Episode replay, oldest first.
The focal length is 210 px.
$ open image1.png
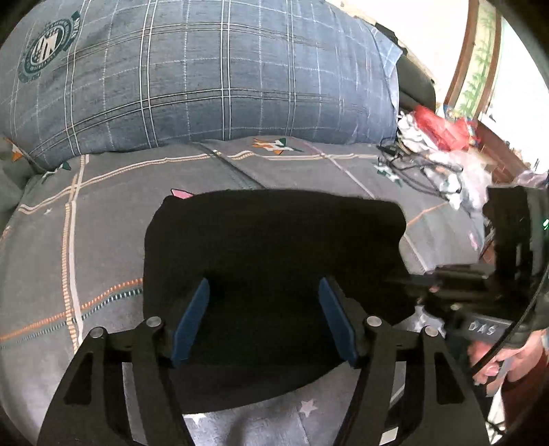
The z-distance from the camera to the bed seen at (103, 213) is 19.1 centimeters.
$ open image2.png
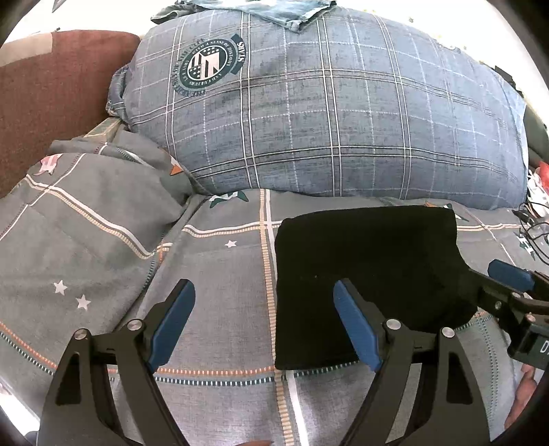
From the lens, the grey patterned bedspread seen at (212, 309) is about 19.1 centimeters away.
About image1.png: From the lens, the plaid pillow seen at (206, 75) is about 31.8 centimeters away.
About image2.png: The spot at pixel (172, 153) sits 37.5 centimeters from the camera.
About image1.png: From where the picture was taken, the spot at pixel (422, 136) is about 55.8 centimeters away.
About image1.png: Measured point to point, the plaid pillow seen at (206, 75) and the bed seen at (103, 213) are 30.5 centimeters apart.
